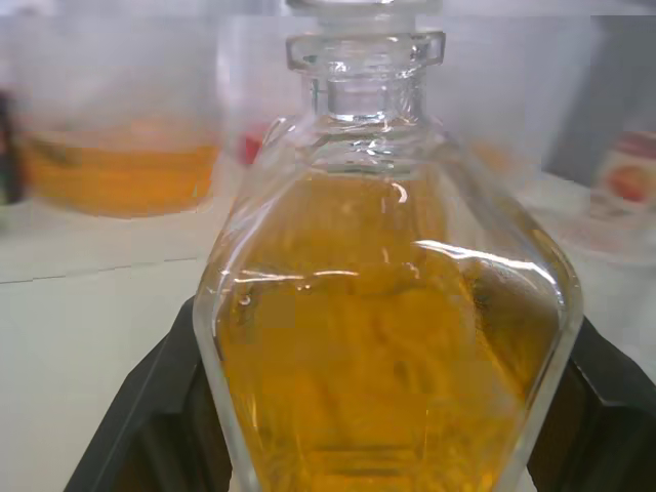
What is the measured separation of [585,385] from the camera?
5.7 centimetres

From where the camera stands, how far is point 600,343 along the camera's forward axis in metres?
0.061

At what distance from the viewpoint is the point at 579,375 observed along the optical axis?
58 mm

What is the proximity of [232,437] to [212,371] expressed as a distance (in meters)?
0.010

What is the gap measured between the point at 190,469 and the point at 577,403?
0.056m

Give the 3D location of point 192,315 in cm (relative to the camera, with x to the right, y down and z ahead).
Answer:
(-2.2, 1.1, 6.4)

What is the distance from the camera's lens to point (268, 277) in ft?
0.223

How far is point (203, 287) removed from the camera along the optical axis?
2.61 inches

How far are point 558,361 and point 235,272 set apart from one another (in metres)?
0.052

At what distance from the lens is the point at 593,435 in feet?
0.179

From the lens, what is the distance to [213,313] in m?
0.064

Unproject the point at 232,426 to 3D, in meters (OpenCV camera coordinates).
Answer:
(-0.014, 0.027, 0.060)

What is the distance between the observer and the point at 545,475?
61mm

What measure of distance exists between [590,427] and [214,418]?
2.07 inches

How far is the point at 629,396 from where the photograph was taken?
5.4cm

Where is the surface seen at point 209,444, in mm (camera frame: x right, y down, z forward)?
(-17, 29, 58)

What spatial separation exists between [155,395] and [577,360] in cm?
6.1
